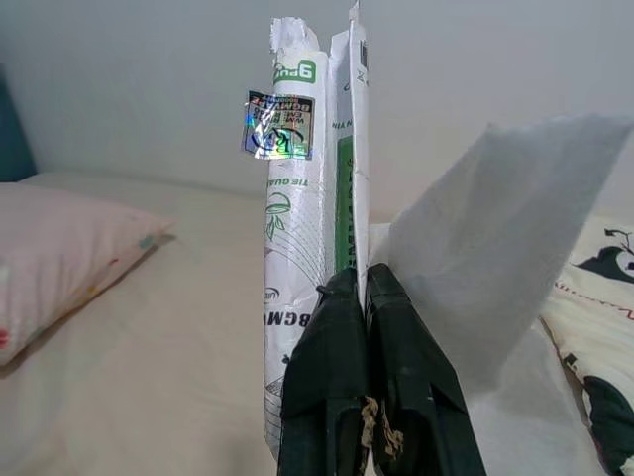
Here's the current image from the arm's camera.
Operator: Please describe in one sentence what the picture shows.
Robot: The picture shows a black gripper in front of a white printed package with green markings and a shiny holographic sticker, beside a thin white sheet, with a pale surface and pillows in the background.
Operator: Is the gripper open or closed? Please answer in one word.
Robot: Closed
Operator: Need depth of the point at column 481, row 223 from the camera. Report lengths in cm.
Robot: Approx. 8.9 centimetres.
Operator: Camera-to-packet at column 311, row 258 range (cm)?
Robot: Approx. 11.4 centimetres.
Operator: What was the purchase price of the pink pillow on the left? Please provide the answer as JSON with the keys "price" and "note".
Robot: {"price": null, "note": "The purchase price of the pillow cannot be determined from the photo."}
